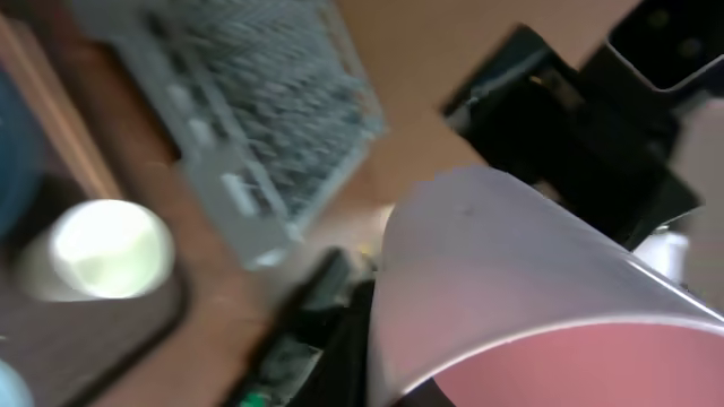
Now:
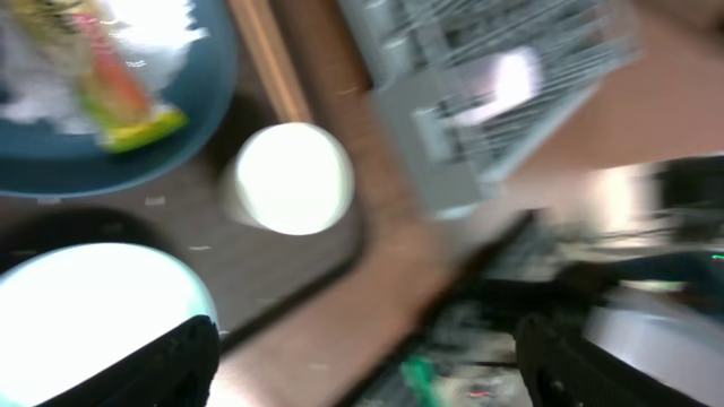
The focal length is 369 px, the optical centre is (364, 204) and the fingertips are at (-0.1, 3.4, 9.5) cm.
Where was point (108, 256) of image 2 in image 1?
out of view
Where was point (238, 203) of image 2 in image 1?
[53, 279]
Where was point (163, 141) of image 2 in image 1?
out of view
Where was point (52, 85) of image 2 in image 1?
out of view
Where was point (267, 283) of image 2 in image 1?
[84, 359]
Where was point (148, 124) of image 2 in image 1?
out of view
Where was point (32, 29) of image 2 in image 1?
out of view
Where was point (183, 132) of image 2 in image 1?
out of view
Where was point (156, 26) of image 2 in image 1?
out of view
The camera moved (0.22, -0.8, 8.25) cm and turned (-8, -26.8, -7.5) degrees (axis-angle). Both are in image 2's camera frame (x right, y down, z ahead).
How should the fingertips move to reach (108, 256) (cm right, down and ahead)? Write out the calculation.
Same point in image 1: out of view, so can't triangulate
Depth by eye ≈ 22.2 cm
Right of the camera ≈ -15.6 cm
Down from the camera ≈ 3.2 cm
Offset = (right, down, depth) − fingertips = (-15.6, 3.2, 22.2) − (-0.1, 3.4, 9.5) = (-15.5, -0.2, 12.7) cm
Between the fingers? no
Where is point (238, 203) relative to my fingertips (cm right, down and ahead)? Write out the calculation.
Same point in image 1: (53, 279)
Lens distortion: small, but the shift is too small to rely on once the turn is undone
Depth by eye ≈ 24.5 cm
Right of the camera = (x − centre x) × depth / focal length = (238 − 364) × 24.5 / 369 = -8.4 cm
Down from the camera = (y − centre y) × depth / focal length = (203 − 204) × 24.5 / 369 = -0.1 cm
Offset = (right, down, depth) − fingertips = (-8.4, -0.1, 24.5) − (-0.1, 3.4, 9.5) = (-8.3, -3.5, 15.0) cm
Between the fingers? no
